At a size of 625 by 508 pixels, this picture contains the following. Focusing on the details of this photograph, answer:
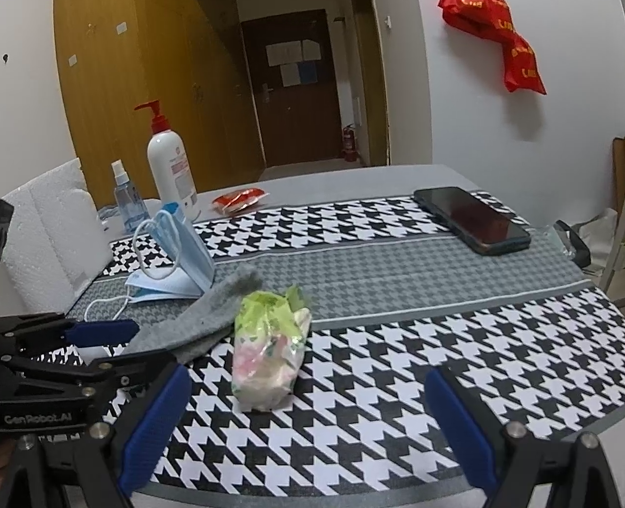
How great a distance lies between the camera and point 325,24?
2.946 metres

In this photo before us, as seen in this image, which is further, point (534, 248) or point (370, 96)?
point (370, 96)

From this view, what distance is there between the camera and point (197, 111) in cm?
178.9

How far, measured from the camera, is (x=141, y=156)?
1.333m

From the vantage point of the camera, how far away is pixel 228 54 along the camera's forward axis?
8.114ft

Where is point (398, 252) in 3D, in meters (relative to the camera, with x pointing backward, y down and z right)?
(-0.284, -0.002, 0.083)

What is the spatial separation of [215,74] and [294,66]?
58.99 inches

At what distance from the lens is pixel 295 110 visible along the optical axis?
11.642 feet

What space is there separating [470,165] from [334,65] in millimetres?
2810

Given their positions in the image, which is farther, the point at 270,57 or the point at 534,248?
the point at 270,57

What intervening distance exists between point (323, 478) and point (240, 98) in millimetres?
3391

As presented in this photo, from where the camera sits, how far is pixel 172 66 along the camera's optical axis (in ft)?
4.542

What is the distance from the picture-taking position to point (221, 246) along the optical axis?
0.349 metres

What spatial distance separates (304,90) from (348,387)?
3.892 metres

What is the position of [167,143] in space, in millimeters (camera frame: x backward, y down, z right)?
(-374, -161, -203)

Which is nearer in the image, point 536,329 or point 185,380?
point 185,380

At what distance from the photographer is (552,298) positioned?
195mm

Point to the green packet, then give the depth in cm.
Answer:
(269, 355), 15.8 cm
